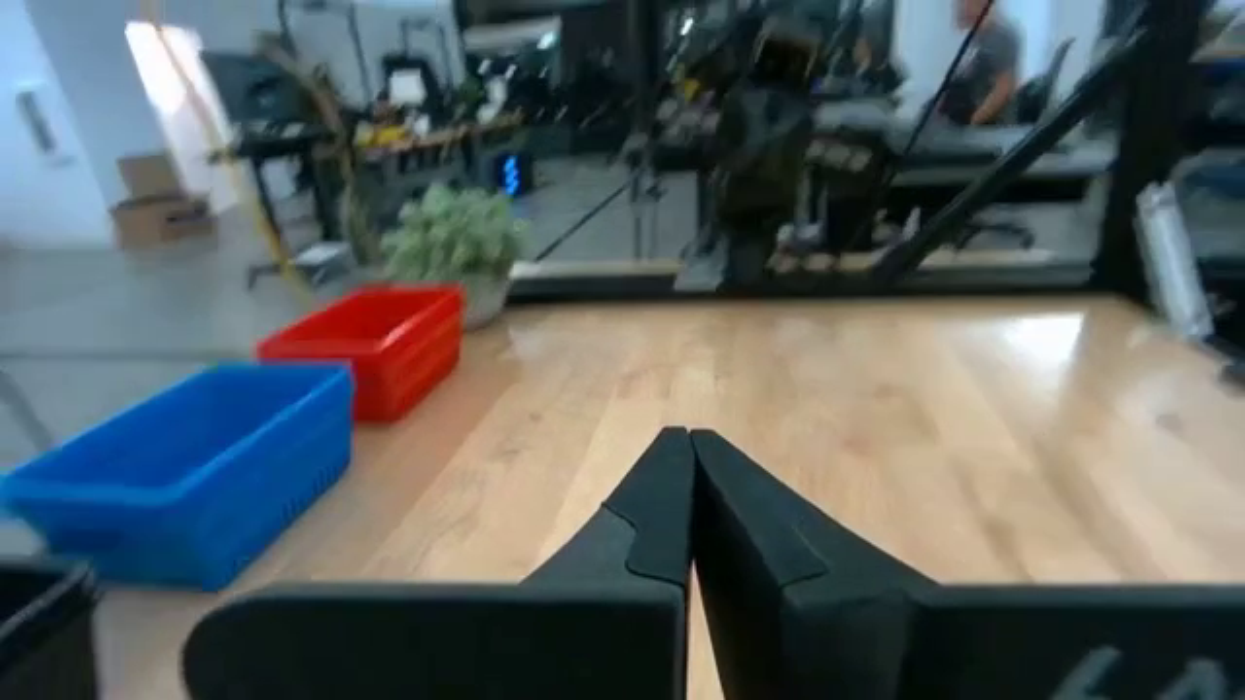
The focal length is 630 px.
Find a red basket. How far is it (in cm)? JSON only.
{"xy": [391, 352], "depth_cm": 47.8}
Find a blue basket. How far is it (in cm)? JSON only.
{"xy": [166, 494], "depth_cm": 29.8}
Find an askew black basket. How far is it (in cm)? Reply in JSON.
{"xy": [49, 595], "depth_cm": 24.5}
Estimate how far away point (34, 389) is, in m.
2.848
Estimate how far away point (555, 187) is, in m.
4.766
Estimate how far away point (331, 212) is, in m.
3.824
